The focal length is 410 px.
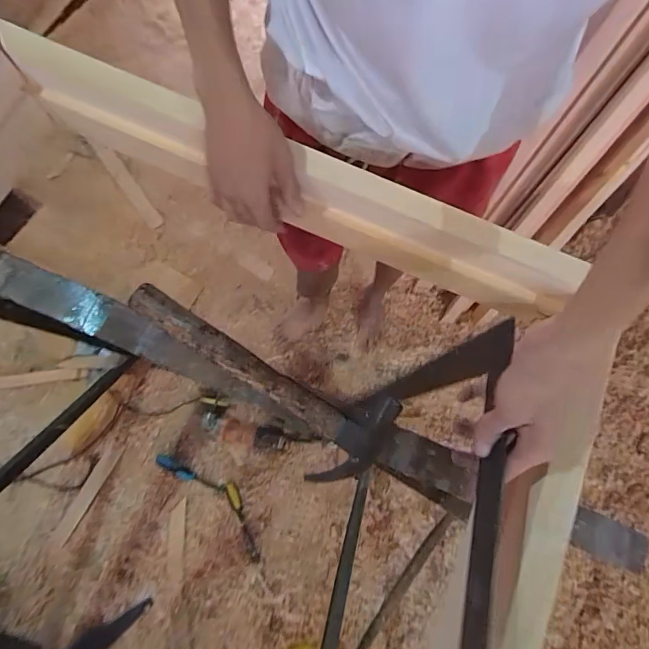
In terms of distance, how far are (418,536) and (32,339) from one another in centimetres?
134.9

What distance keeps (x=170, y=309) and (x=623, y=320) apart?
0.426 m

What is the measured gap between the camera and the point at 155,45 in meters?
1.635

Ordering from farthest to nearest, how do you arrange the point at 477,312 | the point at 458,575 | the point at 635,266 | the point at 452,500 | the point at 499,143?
the point at 477,312
the point at 458,575
the point at 452,500
the point at 499,143
the point at 635,266

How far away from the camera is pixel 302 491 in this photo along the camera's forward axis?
4.043ft

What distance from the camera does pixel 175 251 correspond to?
4.513ft

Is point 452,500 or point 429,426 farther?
point 452,500

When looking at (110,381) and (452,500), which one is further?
(110,381)

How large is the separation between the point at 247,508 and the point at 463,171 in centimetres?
107.8

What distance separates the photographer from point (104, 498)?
1.211 metres

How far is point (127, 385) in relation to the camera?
1261 millimetres

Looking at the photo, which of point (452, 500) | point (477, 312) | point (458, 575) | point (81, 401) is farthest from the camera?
point (477, 312)

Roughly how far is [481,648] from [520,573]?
8.3cm

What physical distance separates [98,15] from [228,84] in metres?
1.661

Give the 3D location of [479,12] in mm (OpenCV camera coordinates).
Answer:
(104, -210, 273)

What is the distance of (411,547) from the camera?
1205 millimetres

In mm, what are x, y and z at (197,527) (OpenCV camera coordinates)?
(-376, 599, 1198)

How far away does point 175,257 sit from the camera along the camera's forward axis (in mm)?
1371

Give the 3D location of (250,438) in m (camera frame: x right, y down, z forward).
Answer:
(-0.220, 0.339, 1.211)

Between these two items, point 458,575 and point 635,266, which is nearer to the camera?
point 635,266

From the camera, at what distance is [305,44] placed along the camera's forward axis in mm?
370

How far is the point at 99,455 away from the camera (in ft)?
4.064

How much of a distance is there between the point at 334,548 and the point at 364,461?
0.905 metres
